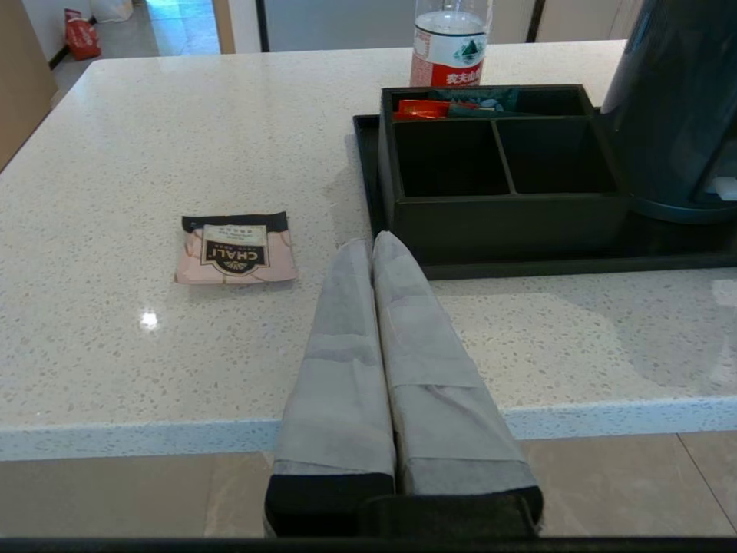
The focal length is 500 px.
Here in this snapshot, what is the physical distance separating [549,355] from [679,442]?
3.781 feet

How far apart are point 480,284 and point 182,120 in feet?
1.30

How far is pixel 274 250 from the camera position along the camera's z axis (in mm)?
393

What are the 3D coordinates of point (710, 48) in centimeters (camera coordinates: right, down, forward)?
(22.8, -15.2, 35.6)

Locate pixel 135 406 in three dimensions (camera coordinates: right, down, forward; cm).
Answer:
(-14.3, 8.0, 29.1)

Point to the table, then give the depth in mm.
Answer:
[100,154], 503 mm

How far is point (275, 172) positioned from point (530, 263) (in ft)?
0.83

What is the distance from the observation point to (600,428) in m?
0.32

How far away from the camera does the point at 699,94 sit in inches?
14.53

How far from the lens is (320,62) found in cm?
69.8

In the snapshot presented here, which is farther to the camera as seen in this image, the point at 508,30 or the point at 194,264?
the point at 508,30

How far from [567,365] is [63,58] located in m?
3.85

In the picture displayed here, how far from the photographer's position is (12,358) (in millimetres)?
313

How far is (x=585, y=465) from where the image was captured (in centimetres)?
118.7

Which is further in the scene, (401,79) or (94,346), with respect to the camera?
(401,79)

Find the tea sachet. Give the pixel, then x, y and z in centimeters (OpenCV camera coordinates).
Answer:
(236,250), at (-10.4, -2.1, 38.6)

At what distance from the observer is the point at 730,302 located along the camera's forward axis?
37.5 cm

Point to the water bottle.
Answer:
[448,41]

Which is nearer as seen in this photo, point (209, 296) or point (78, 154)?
point (209, 296)

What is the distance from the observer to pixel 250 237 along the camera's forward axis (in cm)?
40.2
